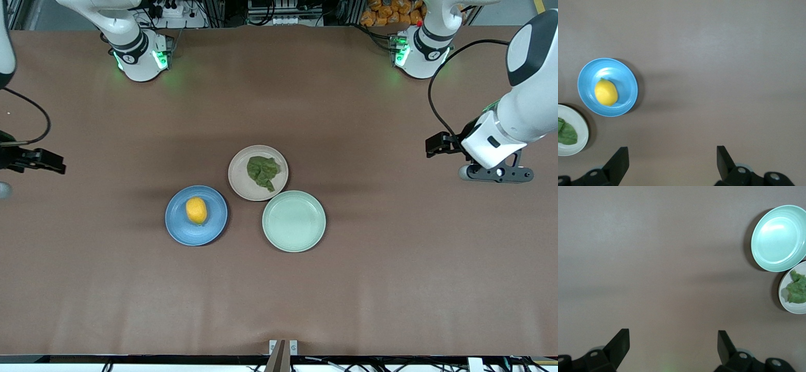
Between the surface at (715, 24) and the surface at (645, 176), the more distant from the lens is the surface at (645, 176).
Out of the surface at (691, 116) and the lemon at pixel (606, 92), closest to the camera is the lemon at pixel (606, 92).
As for the surface at (622, 176) and the surface at (591, 113), the farther away is the surface at (591, 113).
From the look of it, the blue plate at pixel (624, 77) is 50.3 cm from the camera.
